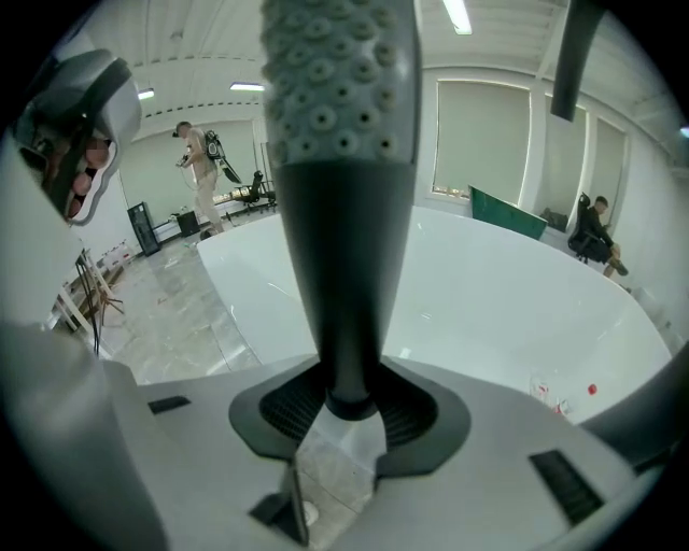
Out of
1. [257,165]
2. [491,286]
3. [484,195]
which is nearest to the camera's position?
[491,286]

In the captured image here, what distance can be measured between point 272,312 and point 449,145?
370.7 cm

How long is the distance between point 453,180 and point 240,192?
497.8 cm

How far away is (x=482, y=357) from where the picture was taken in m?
0.56

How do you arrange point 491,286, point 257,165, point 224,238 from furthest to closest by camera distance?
point 257,165 → point 491,286 → point 224,238

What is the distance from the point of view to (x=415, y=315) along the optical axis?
75.5 centimetres

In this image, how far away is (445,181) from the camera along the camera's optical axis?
2.60 meters

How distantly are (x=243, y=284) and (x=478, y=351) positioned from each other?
0.93 meters

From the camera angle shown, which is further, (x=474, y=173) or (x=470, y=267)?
(x=474, y=173)

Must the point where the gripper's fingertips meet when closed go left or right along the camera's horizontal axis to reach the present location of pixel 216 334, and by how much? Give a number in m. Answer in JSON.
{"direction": "left", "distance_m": 0.827}

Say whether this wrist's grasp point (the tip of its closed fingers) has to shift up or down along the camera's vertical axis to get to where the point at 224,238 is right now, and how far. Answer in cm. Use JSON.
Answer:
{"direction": "up", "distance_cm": 16.8}

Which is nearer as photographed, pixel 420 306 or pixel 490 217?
pixel 420 306

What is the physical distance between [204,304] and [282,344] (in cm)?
137.5

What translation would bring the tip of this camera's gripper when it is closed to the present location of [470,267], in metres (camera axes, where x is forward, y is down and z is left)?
(0.492, -0.086, -0.539)

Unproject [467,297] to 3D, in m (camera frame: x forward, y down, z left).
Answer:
(0.638, 0.102, -0.549)

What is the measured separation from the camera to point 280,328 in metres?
0.22

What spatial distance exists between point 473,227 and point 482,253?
4.48 inches

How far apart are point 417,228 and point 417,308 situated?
1.277 ft

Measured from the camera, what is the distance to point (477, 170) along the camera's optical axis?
2.12m

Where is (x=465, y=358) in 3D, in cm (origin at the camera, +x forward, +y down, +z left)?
(58.3, 37.4, -52.9)

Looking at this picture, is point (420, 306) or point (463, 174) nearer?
point (420, 306)

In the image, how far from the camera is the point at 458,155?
7.242ft

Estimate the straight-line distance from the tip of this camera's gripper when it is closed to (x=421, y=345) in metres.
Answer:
0.69

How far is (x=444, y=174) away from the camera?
8.366ft

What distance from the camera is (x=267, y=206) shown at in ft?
13.42

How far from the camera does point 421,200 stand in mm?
2960

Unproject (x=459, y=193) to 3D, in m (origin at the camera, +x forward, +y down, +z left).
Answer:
(2.529, -1.555, -2.123)
